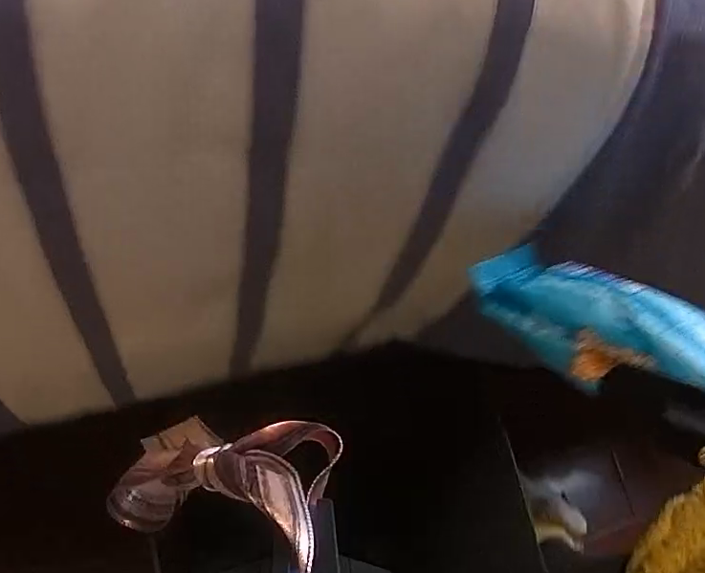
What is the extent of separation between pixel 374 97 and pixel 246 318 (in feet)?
0.317

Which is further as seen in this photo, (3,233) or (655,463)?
(655,463)

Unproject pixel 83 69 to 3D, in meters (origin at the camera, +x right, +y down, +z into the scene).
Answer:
(-0.050, -0.044, 0.101)

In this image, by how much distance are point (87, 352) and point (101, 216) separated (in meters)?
0.070

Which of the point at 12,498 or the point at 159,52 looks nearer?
the point at 159,52

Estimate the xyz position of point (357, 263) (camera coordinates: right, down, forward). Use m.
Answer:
(0.002, -0.007, 0.188)

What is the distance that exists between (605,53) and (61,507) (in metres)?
0.472

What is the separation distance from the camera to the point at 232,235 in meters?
0.156

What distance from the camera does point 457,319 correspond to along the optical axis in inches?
10.62

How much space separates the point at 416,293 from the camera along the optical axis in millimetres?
223

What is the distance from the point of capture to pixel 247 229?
15.5 cm

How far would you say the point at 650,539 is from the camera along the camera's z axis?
1.057ft

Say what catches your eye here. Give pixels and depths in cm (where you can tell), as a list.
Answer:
- thin pinkish-purple crinkled wrapper strip (230,478)
- big cushion (153,91): 11.0 cm

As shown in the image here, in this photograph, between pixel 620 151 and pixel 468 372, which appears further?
pixel 468 372

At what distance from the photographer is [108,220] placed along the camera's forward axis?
0.134 metres

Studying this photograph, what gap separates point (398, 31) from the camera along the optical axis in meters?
0.118

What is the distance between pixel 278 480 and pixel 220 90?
3.30 inches

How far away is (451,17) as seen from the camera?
118mm
